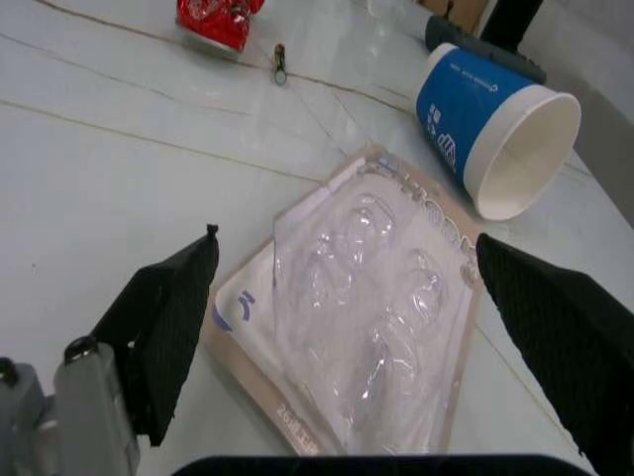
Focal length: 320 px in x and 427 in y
Query: Check whether the flat white packet at pixel (367, 317) lies at a greater depth than the crumpled red wrapper at pixel (213, 20). Write 1 for yes and 0 for no.
Result: 0
Query: distance camera the table at pixel (109, 189)
[millimeters] Tell me briefly.
Result: 167 mm.
Query: Quick one: the spot at (311, 310) or the blue-and-white paper cup at pixel (485, 119), which is farther out from the camera? Tell me briefly.
Result: That's the blue-and-white paper cup at pixel (485, 119).
Query: Along the viewing direction, how far away is the spot at (557, 350) in millimeters? Tell me briefly.
Result: It's roughly 84 mm from the lens.
